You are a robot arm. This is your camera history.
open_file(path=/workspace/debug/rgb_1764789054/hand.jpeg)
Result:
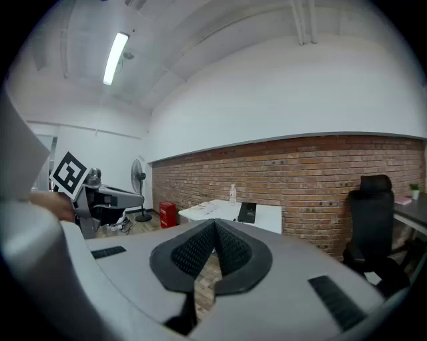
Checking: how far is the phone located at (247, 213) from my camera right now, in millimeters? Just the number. 679
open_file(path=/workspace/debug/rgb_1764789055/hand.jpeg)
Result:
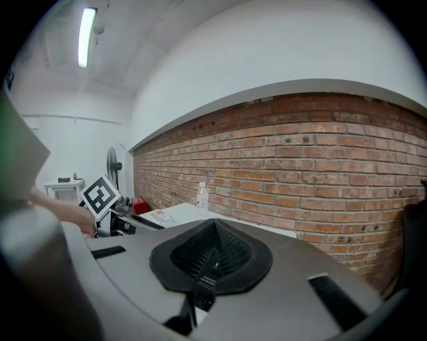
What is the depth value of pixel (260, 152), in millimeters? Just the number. 495
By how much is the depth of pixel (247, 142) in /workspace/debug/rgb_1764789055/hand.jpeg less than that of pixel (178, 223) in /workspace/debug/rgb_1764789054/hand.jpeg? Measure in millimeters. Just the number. 1289
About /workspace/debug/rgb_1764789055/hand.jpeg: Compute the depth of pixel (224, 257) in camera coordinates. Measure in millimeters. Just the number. 78
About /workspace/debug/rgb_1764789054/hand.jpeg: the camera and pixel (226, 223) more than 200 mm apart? No
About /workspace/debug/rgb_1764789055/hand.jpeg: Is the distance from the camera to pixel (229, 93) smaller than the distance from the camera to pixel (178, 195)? Yes
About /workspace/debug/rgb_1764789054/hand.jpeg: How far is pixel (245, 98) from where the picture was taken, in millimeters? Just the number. 1009
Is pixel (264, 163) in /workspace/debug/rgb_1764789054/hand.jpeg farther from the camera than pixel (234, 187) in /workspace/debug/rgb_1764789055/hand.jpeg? Yes
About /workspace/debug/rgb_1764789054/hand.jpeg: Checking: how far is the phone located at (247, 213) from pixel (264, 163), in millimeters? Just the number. 590
